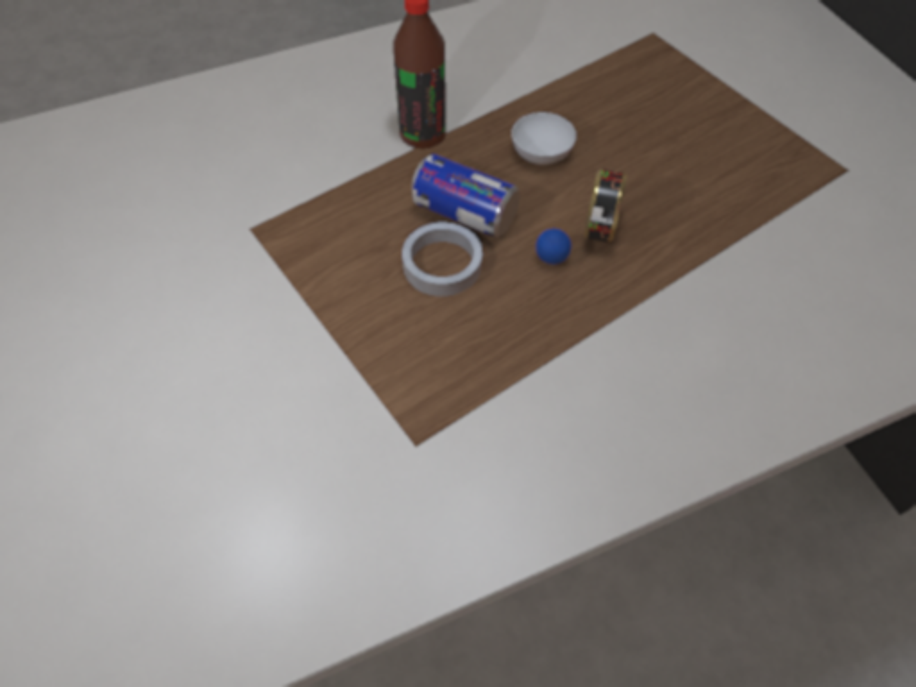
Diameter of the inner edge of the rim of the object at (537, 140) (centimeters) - 8.1 centimetres
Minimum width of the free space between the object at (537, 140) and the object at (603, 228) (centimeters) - 7.2 centimetres
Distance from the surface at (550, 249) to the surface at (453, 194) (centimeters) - 13.5 centimetres
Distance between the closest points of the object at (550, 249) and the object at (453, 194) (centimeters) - 4.5 centimetres
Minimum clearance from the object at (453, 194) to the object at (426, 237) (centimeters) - 0.8 centimetres
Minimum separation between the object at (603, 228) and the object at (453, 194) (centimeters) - 8.6 centimetres
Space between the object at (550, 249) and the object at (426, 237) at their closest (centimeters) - 6.5 centimetres
